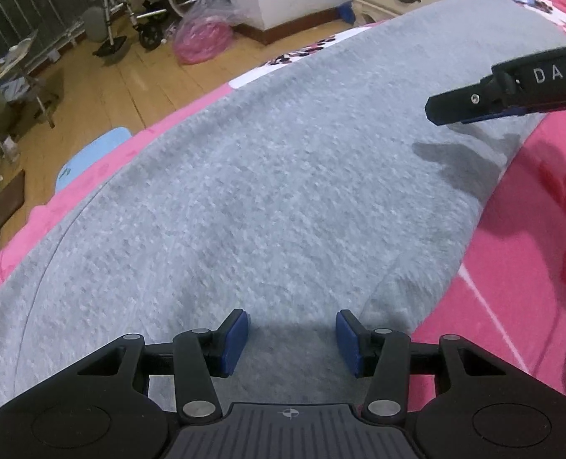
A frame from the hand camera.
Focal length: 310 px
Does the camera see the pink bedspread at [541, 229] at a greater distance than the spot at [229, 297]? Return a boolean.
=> True
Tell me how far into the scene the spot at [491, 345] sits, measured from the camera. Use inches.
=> 5.9 inches
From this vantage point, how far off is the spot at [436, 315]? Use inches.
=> 6.5 inches
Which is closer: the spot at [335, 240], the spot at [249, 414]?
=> The spot at [249, 414]
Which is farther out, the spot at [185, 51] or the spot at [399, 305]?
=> The spot at [185, 51]
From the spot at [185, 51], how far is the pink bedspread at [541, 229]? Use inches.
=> 54.9 inches
